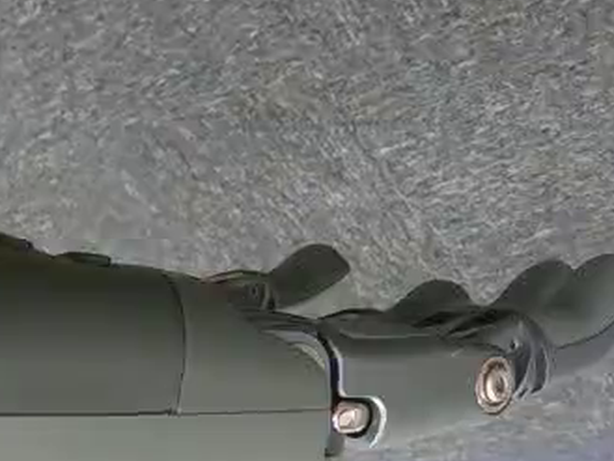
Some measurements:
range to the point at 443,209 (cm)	87
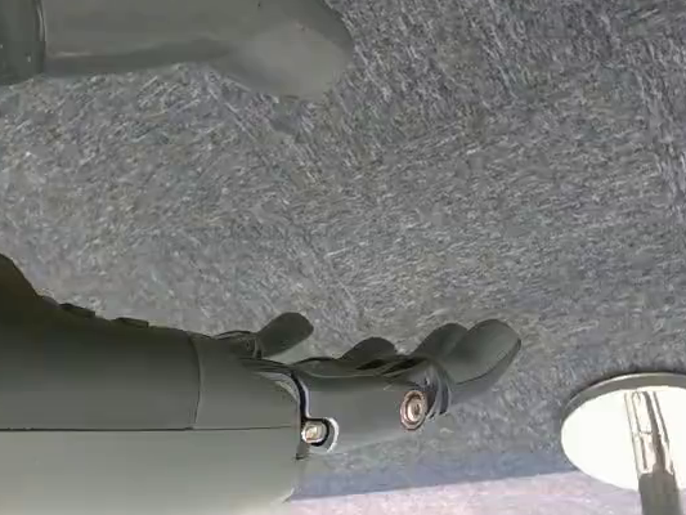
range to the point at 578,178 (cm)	69
